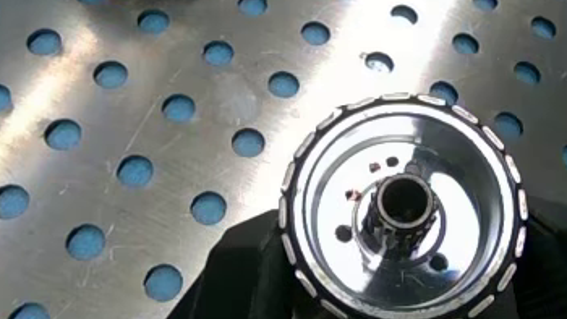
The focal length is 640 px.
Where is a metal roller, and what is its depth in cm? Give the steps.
Position in the image: (402, 212)
Endpoints: (285, 249), (520, 185)
Span in the image = sqrt((520 - 285)**2 + (249 - 185)**2) = 244 px
Real span ~ 3.8 cm
Distance = focal length * real span / span in the image = 640 * 3.8 / 244 = 10.0 cm
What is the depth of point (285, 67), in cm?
13.6
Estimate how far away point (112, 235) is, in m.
0.111
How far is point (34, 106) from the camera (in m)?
0.122
